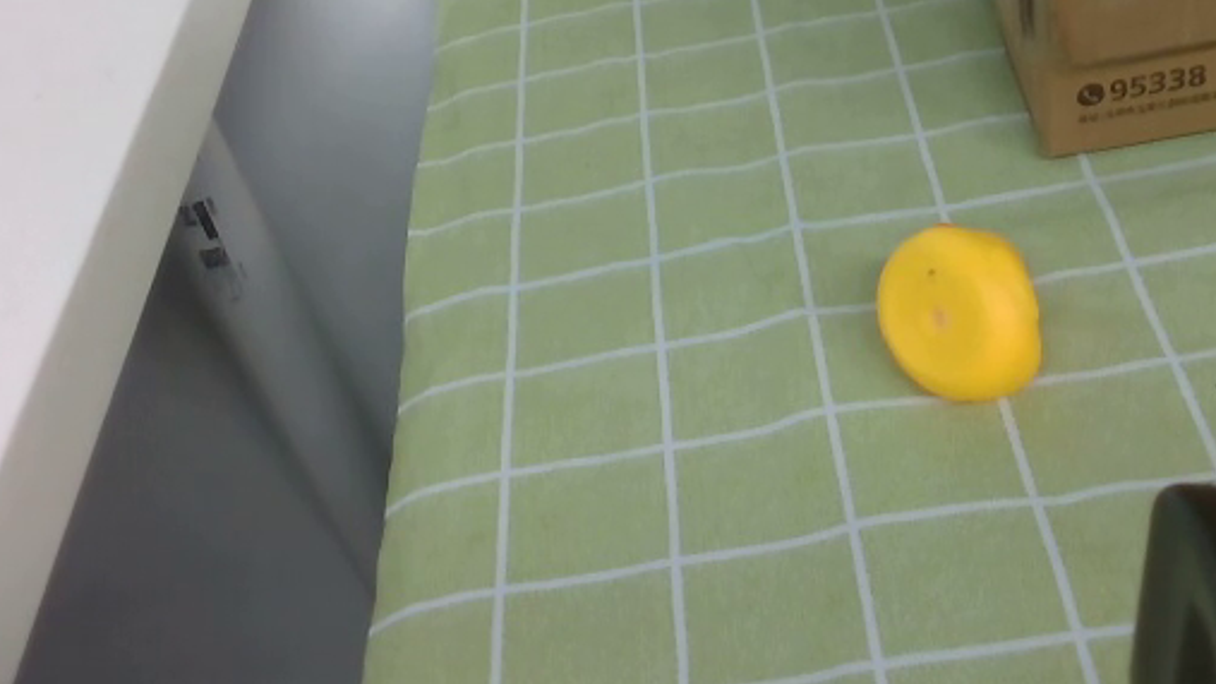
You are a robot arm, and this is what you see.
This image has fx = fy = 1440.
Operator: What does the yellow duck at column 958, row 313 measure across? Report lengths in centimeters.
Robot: Approx. 4.8 cm
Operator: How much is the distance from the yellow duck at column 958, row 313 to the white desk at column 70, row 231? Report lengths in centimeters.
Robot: Approx. 28.4 cm
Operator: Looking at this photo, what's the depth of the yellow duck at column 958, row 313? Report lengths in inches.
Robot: Approx. 16.1 in
